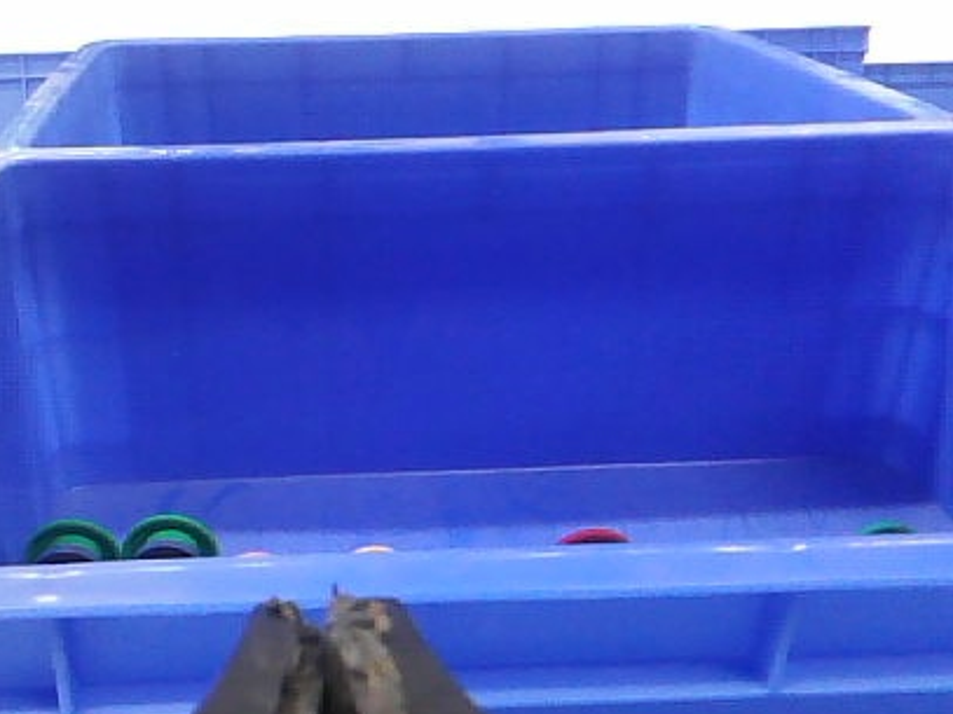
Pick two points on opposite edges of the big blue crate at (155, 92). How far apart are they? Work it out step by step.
Actual size ≈ 43.5 cm
Opposite edges: (34, 96), (842, 74)
Size in pixels = √((842 − 34)² + (96 − 74)²) = 808 px
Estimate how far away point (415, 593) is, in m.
0.204
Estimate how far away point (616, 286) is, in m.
0.513
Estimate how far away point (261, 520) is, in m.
0.523
